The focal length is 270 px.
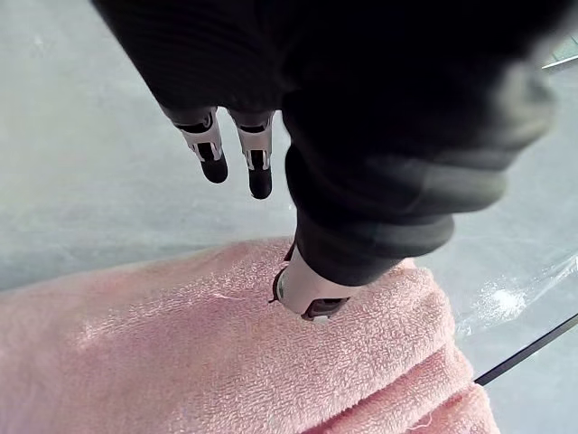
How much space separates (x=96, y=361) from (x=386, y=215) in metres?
0.179

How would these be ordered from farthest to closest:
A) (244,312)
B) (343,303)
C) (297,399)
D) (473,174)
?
(244,312) > (297,399) > (343,303) > (473,174)

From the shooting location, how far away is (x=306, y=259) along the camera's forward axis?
66 millimetres

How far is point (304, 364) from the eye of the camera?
131mm

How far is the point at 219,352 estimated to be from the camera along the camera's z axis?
0.476 ft

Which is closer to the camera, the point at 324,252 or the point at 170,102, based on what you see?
the point at 324,252

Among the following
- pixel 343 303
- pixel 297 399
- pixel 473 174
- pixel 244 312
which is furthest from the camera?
pixel 244 312

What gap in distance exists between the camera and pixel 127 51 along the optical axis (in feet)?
0.245

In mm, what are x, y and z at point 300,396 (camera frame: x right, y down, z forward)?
(1, 79, 126)

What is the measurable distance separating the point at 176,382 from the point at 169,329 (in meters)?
0.028

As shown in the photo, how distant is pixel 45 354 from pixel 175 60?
7.09 inches

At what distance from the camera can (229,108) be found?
9.9 cm

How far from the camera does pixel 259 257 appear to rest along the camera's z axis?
0.554 ft

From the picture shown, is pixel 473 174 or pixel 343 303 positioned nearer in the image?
pixel 473 174

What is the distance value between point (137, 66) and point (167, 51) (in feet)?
0.048

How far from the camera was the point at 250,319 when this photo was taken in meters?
0.154

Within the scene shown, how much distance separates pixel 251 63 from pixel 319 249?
0.053m

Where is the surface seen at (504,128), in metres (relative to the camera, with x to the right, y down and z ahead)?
(0.034, -0.016, 0.044)

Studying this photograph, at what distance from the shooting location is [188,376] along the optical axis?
142 millimetres

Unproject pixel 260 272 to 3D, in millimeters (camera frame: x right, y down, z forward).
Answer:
(-22, 28, 164)

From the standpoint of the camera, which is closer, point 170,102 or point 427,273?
point 170,102

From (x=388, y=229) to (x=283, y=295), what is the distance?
4.7cm

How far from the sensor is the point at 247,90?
85mm
